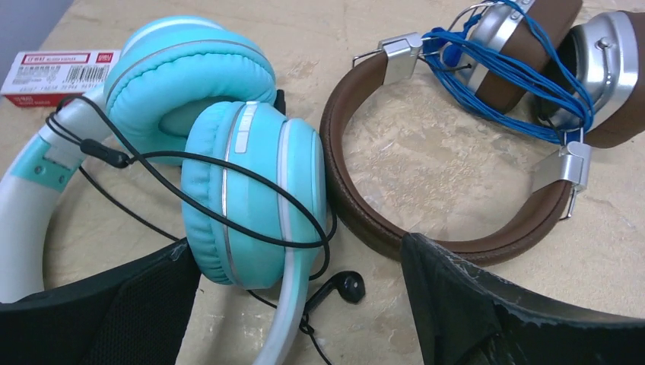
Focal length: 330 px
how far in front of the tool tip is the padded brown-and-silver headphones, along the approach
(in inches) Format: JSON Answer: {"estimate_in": 3.9}
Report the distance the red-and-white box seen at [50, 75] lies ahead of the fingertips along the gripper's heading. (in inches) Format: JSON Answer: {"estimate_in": 4.7}
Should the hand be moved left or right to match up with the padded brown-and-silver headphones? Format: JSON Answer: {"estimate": "right"}
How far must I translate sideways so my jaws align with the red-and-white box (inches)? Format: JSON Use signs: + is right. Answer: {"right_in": -7.0}
